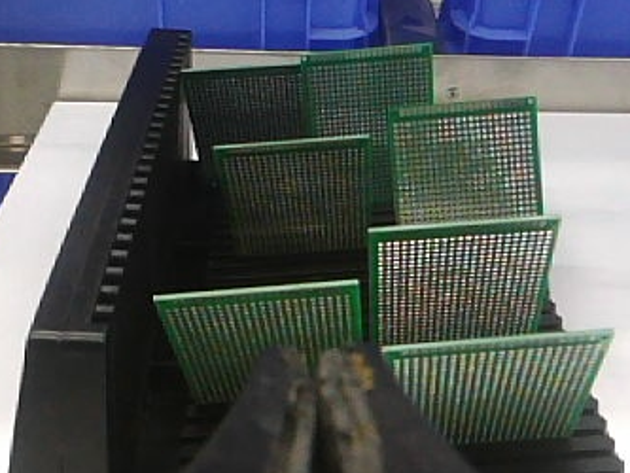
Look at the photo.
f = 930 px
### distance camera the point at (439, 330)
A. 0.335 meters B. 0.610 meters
A

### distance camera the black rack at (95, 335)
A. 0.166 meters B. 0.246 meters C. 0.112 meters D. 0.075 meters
B

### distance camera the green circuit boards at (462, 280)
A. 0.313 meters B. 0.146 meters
A

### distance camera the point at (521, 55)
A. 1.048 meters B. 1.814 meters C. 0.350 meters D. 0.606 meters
D

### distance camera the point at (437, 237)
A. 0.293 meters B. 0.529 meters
A

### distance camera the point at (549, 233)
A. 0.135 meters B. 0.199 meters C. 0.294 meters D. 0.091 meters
C

